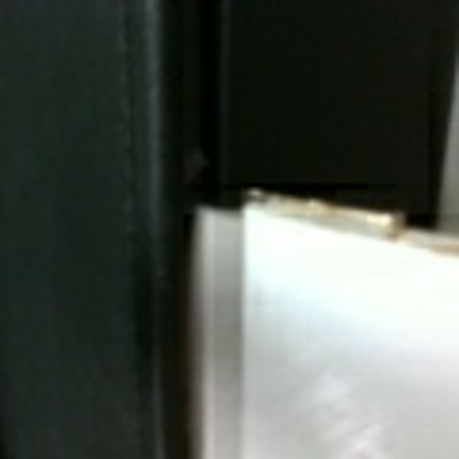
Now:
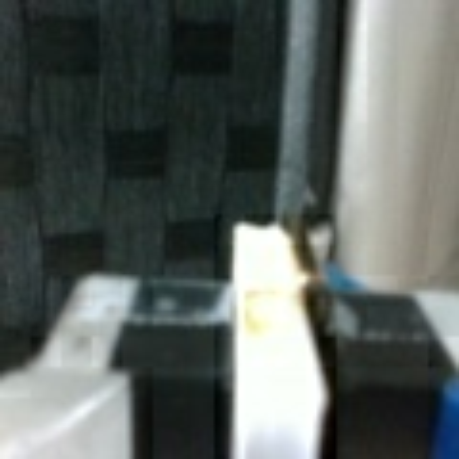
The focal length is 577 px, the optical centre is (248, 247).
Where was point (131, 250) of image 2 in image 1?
out of view
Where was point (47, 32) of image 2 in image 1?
out of view
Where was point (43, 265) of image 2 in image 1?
out of view
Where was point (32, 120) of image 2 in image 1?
out of view
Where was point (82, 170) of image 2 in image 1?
out of view
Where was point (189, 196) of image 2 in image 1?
out of view
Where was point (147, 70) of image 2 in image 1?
out of view
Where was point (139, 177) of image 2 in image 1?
out of view
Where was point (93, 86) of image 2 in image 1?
out of view
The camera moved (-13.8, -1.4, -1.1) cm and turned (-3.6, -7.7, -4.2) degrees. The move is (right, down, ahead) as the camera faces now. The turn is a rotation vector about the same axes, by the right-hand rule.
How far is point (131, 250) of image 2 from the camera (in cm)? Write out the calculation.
Match in image 1: out of view, so can't triangulate
Depth by eye ~ 35.6 cm
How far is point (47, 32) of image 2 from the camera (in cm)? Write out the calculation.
Match in image 1: out of view, so can't triangulate
Depth by eye ~ 28.8 cm
